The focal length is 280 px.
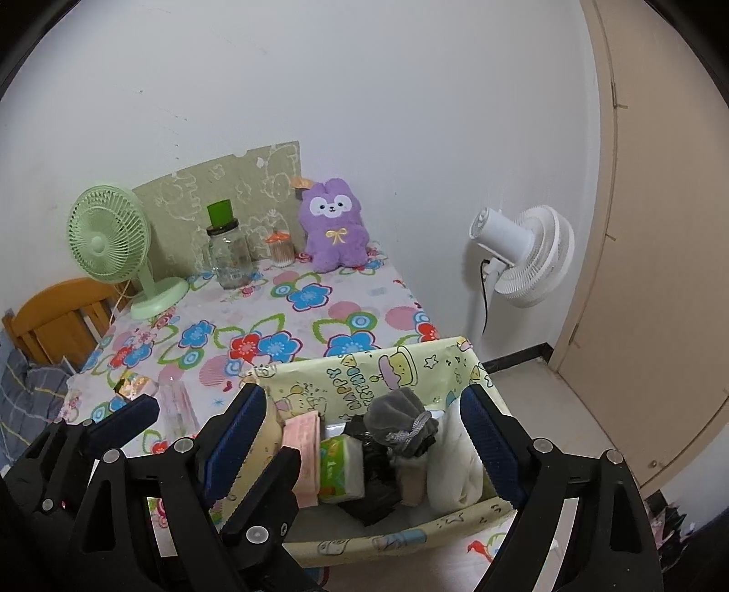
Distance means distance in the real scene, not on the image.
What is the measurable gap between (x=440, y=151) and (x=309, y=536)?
0.79m

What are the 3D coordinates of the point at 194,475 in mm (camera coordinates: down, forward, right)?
(47, 60, -48)

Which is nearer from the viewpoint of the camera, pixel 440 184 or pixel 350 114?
pixel 350 114

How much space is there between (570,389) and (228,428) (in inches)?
58.11

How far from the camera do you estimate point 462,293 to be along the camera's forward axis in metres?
0.89

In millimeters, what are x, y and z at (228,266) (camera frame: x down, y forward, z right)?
(-95, 532, -279)

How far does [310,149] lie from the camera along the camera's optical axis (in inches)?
22.38

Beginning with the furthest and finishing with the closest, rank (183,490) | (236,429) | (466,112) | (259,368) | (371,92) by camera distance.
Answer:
(466,112) → (371,92) → (259,368) → (236,429) → (183,490)

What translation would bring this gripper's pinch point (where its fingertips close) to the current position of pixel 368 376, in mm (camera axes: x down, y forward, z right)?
(19, 109, 4)

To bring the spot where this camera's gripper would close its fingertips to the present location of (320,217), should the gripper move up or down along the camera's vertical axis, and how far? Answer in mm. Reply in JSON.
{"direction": "up", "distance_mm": 234}

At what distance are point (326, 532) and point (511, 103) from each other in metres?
0.99

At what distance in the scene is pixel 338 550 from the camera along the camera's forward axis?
0.343 feet

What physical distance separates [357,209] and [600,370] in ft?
3.80

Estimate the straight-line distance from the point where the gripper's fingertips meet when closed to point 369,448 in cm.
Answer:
11.8

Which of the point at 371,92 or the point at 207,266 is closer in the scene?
the point at 371,92

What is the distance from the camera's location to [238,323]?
0.45m

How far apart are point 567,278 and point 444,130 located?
80.1cm

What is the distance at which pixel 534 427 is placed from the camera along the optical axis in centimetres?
94.5

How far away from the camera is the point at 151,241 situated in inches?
22.84

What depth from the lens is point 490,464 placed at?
7.7 cm

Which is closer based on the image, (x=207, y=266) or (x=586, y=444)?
(x=207, y=266)

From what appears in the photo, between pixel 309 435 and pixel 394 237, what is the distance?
0.61m

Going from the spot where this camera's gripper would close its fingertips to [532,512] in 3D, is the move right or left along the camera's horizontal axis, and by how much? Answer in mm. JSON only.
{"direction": "right", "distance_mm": 39}

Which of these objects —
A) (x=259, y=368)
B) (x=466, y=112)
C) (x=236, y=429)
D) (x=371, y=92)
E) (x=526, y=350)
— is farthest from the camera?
(x=526, y=350)

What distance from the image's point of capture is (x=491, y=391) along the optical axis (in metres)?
0.19

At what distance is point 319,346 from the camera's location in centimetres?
39.2

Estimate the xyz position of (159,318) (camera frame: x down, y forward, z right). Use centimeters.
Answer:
(1.3, 49.6, -44.0)
